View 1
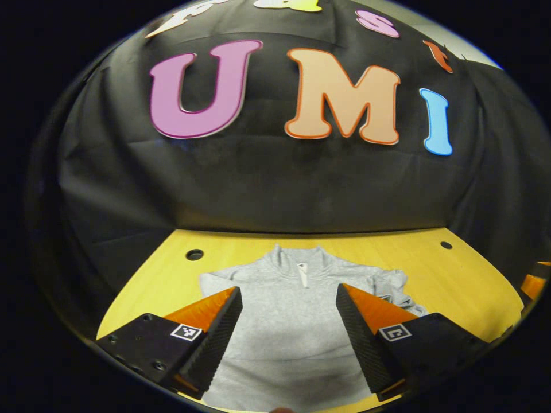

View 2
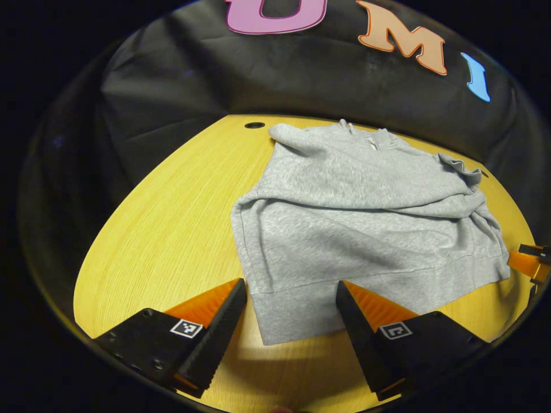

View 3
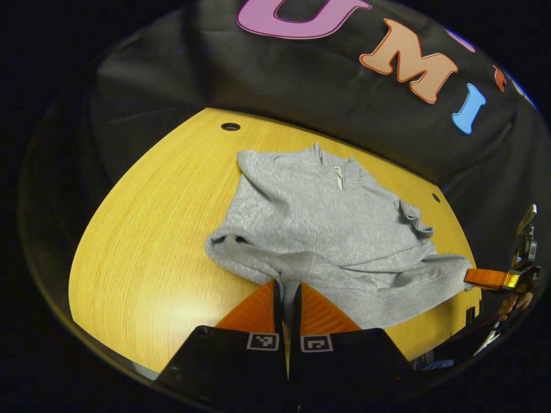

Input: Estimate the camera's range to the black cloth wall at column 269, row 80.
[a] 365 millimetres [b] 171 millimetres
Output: a
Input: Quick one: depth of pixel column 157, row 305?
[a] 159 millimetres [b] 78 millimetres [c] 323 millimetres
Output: a
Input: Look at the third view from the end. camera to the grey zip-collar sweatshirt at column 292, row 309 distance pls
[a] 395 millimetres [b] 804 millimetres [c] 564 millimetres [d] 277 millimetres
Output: d
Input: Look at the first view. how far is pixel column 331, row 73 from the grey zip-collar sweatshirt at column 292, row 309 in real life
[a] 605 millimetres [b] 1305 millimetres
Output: a
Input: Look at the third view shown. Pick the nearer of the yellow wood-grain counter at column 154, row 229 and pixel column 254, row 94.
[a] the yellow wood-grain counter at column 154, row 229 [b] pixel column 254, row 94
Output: a
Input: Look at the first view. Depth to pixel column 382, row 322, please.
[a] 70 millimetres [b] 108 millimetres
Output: a
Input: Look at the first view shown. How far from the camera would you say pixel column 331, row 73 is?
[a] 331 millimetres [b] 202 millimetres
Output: a
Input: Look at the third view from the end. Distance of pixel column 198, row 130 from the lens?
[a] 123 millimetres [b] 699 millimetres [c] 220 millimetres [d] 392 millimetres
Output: d
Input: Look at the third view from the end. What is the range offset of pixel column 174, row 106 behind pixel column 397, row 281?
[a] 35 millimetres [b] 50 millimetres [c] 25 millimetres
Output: b
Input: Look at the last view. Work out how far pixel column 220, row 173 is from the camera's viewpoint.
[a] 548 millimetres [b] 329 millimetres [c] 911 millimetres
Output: b
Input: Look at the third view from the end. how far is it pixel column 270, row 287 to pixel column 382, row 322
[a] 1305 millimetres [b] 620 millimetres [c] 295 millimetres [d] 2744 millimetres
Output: c
